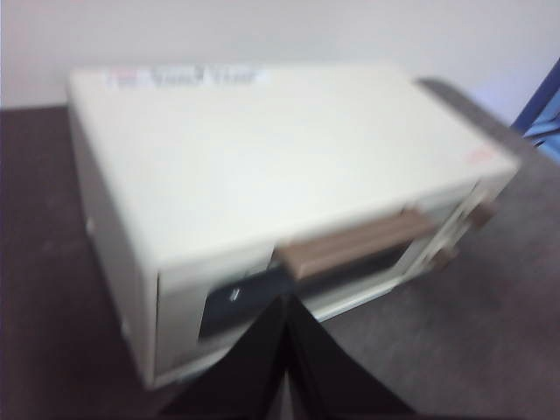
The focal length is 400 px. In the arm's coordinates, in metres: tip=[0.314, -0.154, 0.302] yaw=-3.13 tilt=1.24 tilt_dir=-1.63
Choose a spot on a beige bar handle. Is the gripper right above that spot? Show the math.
Beige bar handle: at (308, 258)
Spot straight below the gripper: below the picture
Gap right in the picture ≈ 0.028 m
Gap up in the picture ≈ 0.094 m
Picture right, in the arm's axes = (cos(yaw), sin(yaw)) = (cos(-3.13), sin(-3.13)) = (-1.000, -0.012)
Picture up, in the arm's axes = (-sin(yaw), cos(yaw)) = (0.012, -1.000)
Move = gap right × picture right + gap up × picture up = 0.028 × (-1.000, -0.012) + 0.094 × (0.012, -1.000) = (-0.027, -0.094) m
Target = tip + move = (0.314, -0.154) + (-0.027, -0.094) = (0.287, -0.248) m
Length of the move = √((-0.027)² + (-0.094)²) = 0.098 m
Lined up (within 0.02 m)? 0.098 ≥ 0.02, so no
